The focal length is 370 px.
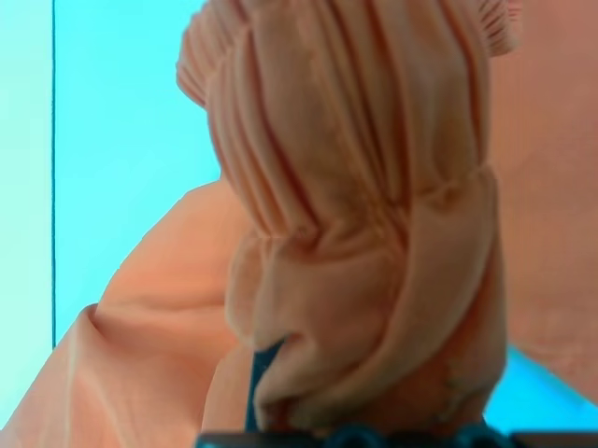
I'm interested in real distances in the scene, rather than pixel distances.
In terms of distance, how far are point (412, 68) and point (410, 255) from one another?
0.03 meters

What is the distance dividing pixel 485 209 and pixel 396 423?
4.4 cm

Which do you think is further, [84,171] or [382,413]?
[84,171]

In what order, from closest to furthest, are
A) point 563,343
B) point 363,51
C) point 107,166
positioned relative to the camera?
point 363,51
point 563,343
point 107,166

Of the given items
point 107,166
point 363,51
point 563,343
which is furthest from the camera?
point 107,166

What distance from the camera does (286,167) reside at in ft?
0.24

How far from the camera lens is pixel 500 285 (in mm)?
73

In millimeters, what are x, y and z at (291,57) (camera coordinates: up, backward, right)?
(29, -64, -1)

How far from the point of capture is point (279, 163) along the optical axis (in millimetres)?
73

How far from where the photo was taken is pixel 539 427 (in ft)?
0.46

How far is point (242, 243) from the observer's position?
9.3cm

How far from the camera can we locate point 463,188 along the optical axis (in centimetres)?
6.8

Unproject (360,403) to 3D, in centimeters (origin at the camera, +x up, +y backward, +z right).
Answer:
(-3.4, -7.0, 1.2)

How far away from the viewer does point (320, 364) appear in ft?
0.23

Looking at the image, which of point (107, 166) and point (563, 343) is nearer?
point (563, 343)

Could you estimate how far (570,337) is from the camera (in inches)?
5.47

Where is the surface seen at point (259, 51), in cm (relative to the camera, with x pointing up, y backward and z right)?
(3.1, -6.6, -0.7)

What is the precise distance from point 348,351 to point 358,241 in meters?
0.02

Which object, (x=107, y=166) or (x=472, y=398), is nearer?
(x=472, y=398)

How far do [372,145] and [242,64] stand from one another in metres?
0.03

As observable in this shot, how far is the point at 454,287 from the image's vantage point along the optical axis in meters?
0.07
